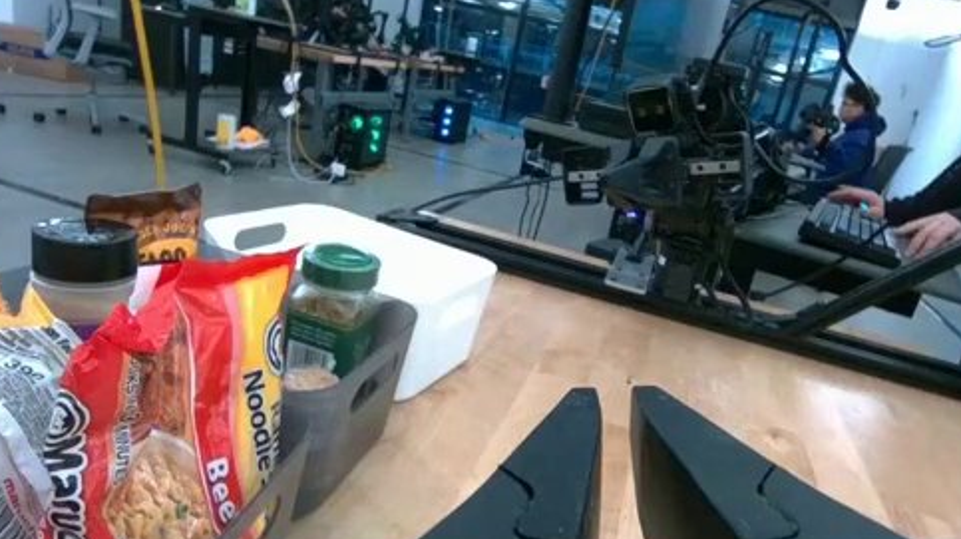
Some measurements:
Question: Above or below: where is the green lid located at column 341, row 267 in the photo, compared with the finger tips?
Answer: The green lid located at column 341, row 267 appears above the finger tips in the photo.

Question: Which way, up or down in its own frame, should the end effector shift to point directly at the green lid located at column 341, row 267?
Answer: To aim directly at the green lid located at column 341, row 267, the end effector must shift, in its own frame, down.

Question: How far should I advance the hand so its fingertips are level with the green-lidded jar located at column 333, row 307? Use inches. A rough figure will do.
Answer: Around 10 in forward.

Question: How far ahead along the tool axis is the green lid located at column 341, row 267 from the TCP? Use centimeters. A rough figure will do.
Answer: Close to 25 cm.

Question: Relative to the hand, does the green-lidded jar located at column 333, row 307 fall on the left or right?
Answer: For the green-lidded jar located at column 333, row 307, it's left.

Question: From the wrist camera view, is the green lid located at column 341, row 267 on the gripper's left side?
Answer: Yes

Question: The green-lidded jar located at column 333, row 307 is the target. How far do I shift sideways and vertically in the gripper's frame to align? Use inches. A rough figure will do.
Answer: It's 5 in left and 3 in down in the gripper's frame.

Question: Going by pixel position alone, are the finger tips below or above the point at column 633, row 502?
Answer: In the image, the finger tips are above the point at column 633, row 502.

